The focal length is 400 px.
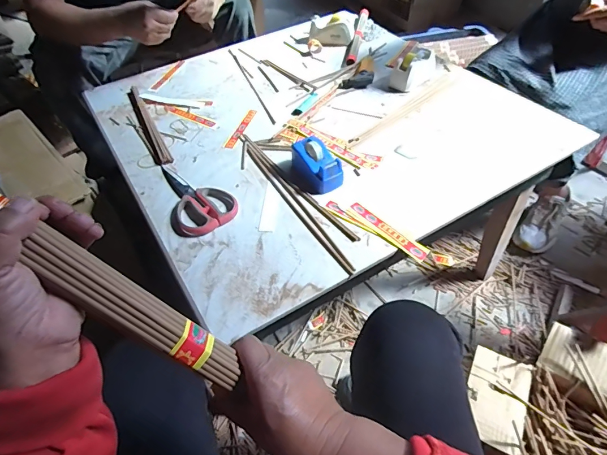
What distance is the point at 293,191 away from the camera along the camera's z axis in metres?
0.69

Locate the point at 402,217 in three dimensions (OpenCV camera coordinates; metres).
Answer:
(0.156, -0.015, 0.643)

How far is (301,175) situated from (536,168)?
0.40 meters

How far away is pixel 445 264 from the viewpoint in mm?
1092

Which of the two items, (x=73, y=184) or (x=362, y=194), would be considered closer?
(x=362, y=194)

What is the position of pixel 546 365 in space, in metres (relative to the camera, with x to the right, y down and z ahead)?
(0.404, 0.230, 0.687)

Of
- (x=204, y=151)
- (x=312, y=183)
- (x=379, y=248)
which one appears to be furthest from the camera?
(x=204, y=151)

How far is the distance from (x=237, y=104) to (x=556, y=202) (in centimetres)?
86.3

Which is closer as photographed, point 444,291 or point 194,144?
point 194,144

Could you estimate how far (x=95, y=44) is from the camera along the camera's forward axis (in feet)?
3.42

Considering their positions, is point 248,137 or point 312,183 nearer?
point 312,183

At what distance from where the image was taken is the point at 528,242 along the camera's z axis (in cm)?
110.6

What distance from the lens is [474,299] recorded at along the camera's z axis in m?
1.03

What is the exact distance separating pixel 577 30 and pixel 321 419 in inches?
44.37

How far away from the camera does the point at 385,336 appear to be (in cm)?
54.3

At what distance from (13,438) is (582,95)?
3.517ft

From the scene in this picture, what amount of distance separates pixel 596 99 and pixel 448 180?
1.531 ft

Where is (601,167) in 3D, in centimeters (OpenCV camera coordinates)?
(94.8, -19.2, 132.6)

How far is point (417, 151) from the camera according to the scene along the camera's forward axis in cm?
74.9

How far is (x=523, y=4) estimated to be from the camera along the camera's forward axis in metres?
1.76

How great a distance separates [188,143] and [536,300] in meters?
0.91

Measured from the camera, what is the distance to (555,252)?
1112 mm

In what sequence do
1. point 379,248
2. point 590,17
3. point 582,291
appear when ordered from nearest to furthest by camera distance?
point 379,248 < point 590,17 < point 582,291
